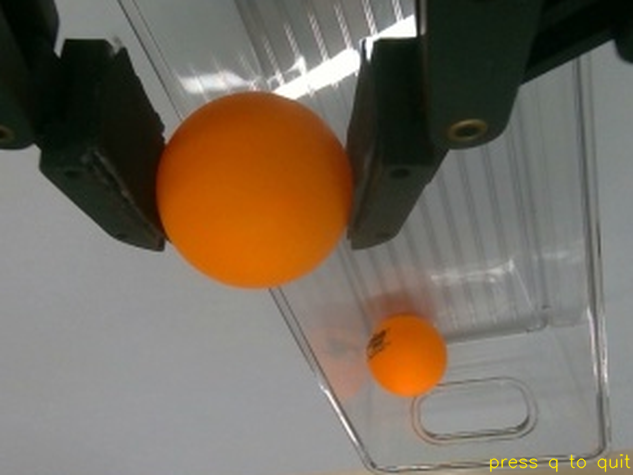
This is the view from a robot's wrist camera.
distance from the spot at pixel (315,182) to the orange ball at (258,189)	1.0 cm
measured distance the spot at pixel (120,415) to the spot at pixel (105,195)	32.3 cm
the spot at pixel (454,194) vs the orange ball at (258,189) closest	the orange ball at (258,189)
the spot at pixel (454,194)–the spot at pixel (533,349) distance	10.7 cm
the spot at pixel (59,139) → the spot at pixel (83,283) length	23.2 cm
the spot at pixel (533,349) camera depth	25.5 cm
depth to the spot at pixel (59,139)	6.7 cm
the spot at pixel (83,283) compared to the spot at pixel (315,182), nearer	the spot at pixel (315,182)
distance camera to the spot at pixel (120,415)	34.4 cm
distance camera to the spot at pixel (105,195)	7.5 cm
